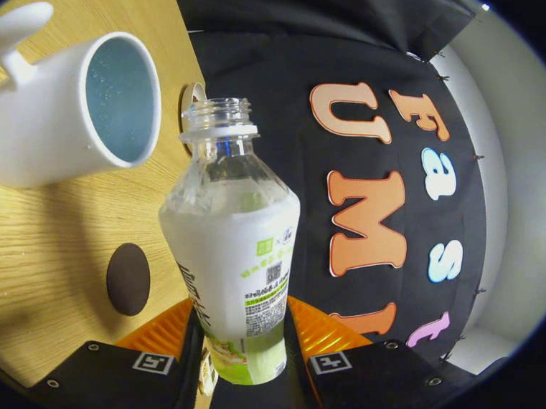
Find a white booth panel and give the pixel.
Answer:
[525, 205]

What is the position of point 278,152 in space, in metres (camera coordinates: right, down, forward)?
(0.017, -0.171, 0.656)

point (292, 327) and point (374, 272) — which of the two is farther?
point (374, 272)

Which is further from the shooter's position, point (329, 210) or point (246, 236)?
point (329, 210)

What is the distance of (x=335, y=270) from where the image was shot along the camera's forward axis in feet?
2.05

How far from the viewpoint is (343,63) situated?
0.74m

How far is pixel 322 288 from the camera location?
621 millimetres

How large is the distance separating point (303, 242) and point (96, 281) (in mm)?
530

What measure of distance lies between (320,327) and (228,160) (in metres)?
0.10

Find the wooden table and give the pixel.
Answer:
[16, 256]

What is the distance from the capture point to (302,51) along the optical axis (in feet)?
2.36

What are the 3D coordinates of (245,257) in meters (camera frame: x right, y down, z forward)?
(-0.009, 0.020, 0.076)

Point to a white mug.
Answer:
(63, 116)

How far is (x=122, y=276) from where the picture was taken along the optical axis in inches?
7.61

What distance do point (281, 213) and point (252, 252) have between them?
18mm

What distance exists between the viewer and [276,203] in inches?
3.13

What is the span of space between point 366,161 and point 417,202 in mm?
253

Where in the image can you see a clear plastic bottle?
(235, 241)

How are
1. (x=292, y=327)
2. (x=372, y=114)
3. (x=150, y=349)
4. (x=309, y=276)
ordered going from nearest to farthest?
(x=150, y=349), (x=292, y=327), (x=309, y=276), (x=372, y=114)

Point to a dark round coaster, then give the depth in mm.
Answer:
[128, 278], 204 mm

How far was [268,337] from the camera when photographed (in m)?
0.11

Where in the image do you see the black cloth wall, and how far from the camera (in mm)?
(353, 41), 763 mm

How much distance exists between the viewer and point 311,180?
0.65 m
